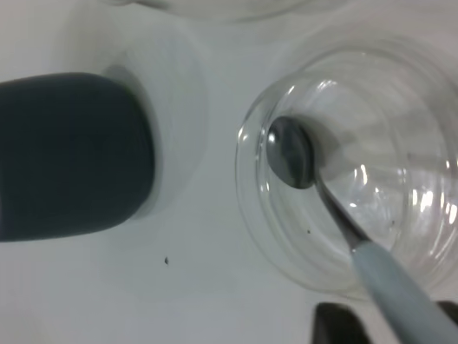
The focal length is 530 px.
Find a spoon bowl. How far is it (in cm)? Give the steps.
Position in the image: (291, 153)
Edge pixels: (287, 116), (291, 185)
Span in pixels = sqrt((291 - 287)^2 + (185 - 116)^2) = 69 px
Real span: about 2.6 cm
Distance from the camera = focal length * real span / span in pixels = 530 * 2.6 / 69 = 20.0 cm
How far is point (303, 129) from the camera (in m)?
0.196
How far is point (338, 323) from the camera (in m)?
0.111
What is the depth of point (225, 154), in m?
0.244
